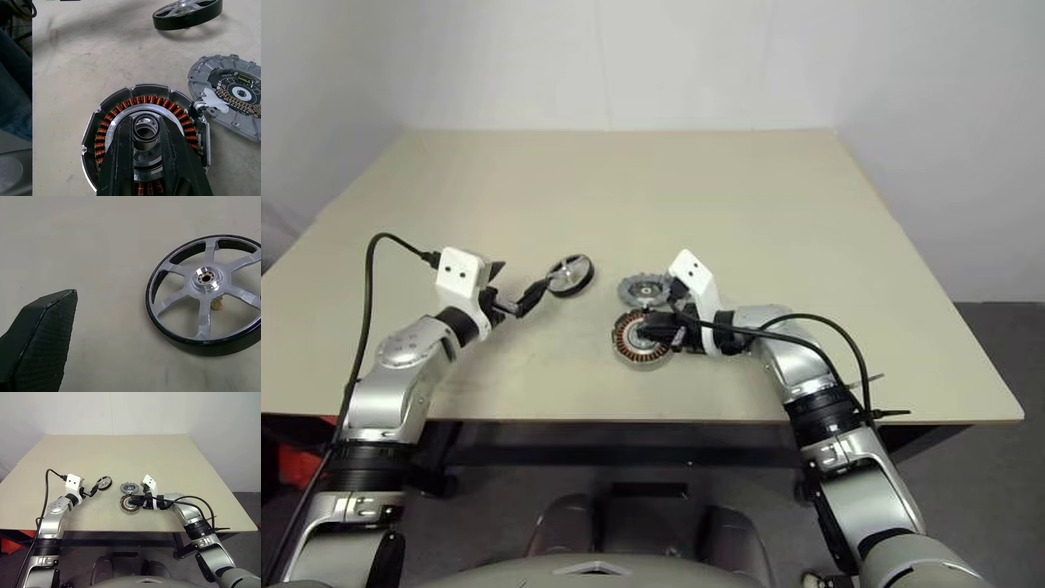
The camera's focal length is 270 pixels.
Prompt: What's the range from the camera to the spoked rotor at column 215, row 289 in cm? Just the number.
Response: 15.7

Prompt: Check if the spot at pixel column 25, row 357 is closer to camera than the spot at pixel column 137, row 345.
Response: Yep.

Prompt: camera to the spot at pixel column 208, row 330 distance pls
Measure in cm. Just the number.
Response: 15.1

